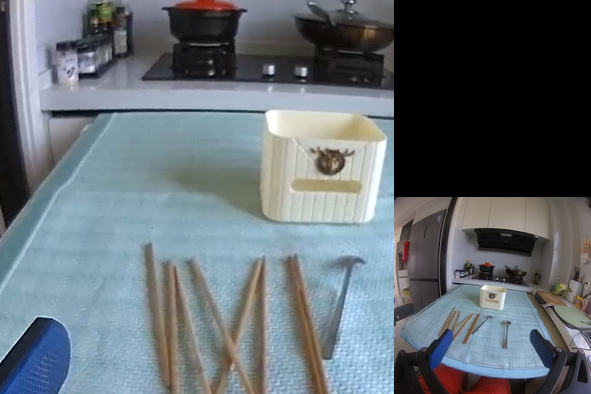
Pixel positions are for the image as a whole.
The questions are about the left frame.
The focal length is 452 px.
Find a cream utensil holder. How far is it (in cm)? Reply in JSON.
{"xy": [322, 165], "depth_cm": 58.9}
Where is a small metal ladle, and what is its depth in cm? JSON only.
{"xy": [340, 306], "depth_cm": 45.7}
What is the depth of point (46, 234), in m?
0.568
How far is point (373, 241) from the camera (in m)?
0.595
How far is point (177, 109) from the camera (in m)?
1.061
